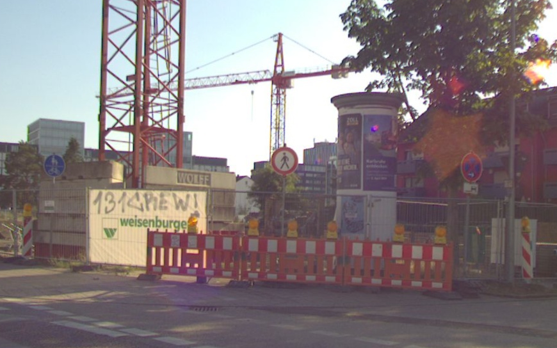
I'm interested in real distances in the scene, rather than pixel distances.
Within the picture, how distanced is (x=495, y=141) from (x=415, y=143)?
1956 millimetres

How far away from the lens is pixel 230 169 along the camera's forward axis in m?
22.2

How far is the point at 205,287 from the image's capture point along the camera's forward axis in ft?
41.5

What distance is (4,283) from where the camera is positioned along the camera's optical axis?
12448 mm

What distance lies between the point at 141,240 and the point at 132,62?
9.53 m

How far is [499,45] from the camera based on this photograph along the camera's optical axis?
53.5 feet

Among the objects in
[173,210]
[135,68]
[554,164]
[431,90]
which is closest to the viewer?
[173,210]

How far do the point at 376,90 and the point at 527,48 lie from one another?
4695 mm

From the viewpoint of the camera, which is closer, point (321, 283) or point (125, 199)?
point (321, 283)

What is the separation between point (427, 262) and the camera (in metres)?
16.0

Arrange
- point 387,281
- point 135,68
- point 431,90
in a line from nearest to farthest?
1. point 387,281
2. point 431,90
3. point 135,68

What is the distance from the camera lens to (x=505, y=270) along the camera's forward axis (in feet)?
49.6

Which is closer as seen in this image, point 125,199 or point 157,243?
point 157,243

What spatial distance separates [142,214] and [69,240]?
5768mm

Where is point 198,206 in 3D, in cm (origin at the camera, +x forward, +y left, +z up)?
(1405, 179, -70)

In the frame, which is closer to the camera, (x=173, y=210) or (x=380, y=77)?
(x=173, y=210)

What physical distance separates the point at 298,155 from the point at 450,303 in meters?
4.21

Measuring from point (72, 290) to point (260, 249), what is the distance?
12.8 feet

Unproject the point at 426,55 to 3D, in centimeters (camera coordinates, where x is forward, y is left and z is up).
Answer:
(1421, -322, 250)

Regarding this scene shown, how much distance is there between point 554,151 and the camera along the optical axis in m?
54.2

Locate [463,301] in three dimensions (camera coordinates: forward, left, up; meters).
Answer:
(12.28, -3.49, -2.36)

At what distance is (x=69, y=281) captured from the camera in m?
13.1

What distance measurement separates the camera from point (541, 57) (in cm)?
1610
